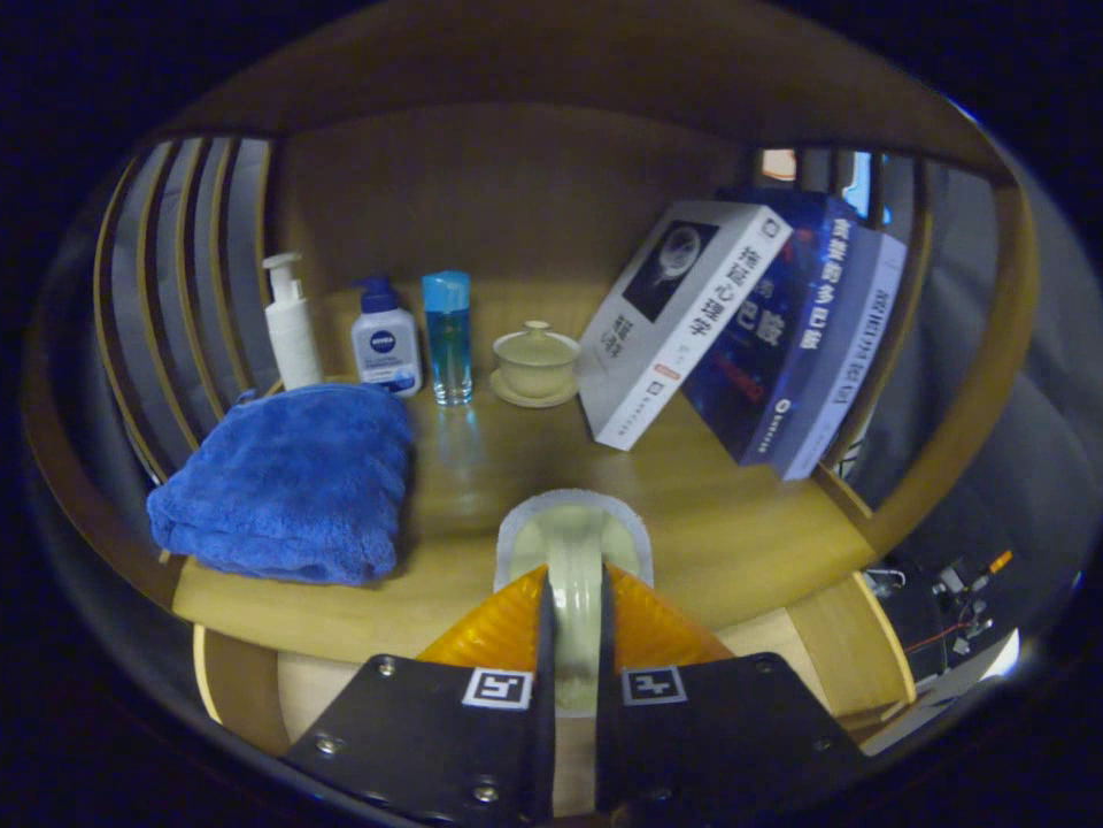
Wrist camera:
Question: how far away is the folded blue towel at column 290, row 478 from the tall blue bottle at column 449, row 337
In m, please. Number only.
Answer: 0.191

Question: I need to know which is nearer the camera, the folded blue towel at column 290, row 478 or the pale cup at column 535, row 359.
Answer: folded blue towel

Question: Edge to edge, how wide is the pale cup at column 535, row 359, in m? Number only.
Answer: 0.071

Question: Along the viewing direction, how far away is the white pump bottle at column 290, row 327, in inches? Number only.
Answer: 9.9

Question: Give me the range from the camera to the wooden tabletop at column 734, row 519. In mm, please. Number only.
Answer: 256

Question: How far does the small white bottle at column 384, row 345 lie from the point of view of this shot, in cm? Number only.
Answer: 30.6

